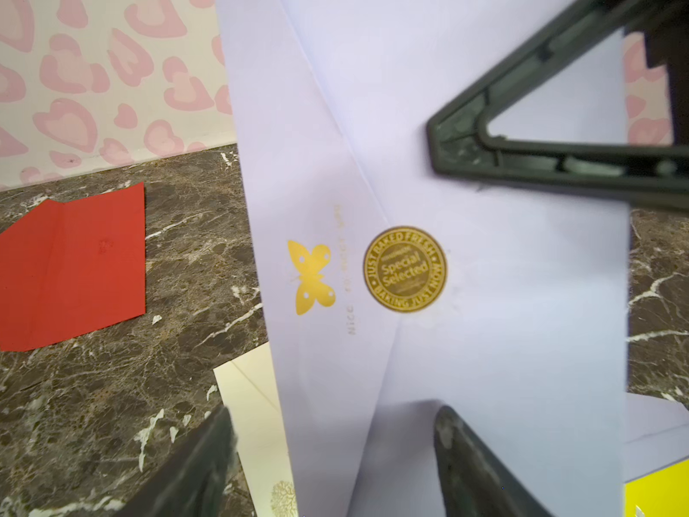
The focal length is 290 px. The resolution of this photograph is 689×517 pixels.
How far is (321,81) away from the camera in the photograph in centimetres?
9.0

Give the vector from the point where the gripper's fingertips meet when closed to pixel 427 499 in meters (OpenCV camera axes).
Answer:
(0.034, 0.029, 0.008)

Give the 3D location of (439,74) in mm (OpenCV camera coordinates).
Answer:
(26, -48, 82)

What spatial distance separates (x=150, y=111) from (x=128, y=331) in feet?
1.073

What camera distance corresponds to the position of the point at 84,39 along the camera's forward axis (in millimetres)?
352

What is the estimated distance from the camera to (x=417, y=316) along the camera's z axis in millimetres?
89

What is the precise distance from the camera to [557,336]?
84 mm

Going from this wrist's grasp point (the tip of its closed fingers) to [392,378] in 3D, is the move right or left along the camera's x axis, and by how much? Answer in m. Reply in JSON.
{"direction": "right", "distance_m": 0.020}

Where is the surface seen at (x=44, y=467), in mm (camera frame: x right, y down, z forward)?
(-243, 158, 222)

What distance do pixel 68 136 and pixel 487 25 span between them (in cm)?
57.1

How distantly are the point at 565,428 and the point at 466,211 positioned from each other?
6.8cm

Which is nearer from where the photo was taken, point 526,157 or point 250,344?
point 526,157

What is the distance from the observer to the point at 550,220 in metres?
0.082

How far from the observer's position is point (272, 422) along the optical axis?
0.251 meters

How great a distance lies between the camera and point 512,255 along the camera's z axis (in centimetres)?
8.4

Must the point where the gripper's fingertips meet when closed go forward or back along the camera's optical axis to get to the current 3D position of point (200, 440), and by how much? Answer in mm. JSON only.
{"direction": "back", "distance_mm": 21}

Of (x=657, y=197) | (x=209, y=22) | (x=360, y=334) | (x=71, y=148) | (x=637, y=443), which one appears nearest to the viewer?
(x=657, y=197)

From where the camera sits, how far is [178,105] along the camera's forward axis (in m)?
0.444

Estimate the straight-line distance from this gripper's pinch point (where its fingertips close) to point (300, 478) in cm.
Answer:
3.1

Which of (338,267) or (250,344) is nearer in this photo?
(338,267)

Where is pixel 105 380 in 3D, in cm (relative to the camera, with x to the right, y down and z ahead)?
(-22.6, 10.8, 26.2)

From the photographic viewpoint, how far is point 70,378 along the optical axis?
261 millimetres

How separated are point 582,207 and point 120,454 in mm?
334

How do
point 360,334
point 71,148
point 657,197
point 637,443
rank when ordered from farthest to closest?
point 71,148
point 637,443
point 360,334
point 657,197

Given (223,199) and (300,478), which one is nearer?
(300,478)

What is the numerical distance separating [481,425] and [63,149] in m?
0.610

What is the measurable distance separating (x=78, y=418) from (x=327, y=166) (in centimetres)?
31.8
